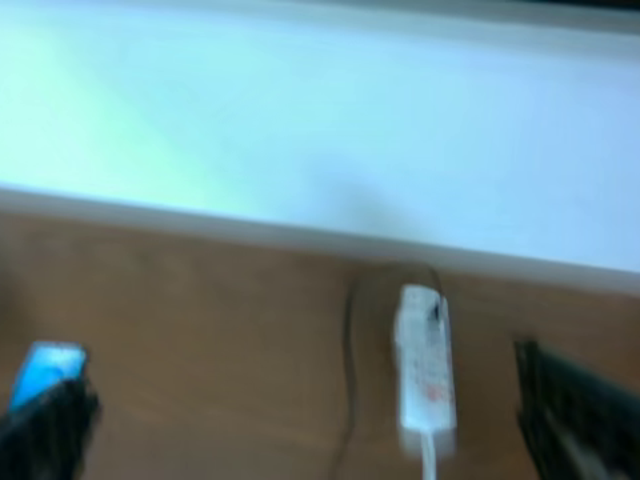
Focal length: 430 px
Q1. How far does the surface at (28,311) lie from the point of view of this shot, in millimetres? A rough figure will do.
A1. The depth of the surface at (28,311) is 612 millimetres.

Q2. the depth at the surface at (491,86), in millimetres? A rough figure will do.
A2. Relative to the camera, the surface at (491,86) sits at a depth of 527 millimetres.

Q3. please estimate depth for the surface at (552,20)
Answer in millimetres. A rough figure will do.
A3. The surface at (552,20) appears at a camera distance of 508 millimetres.

